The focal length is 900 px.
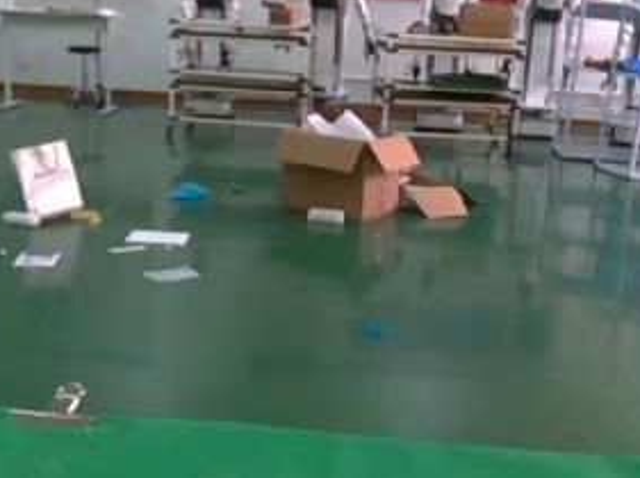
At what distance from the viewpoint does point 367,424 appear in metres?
2.501

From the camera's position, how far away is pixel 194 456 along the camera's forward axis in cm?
72.5

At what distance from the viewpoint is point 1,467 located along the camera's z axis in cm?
69.5

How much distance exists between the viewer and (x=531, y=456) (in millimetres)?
746

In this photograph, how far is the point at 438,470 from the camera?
0.720 m

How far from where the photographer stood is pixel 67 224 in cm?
429.3
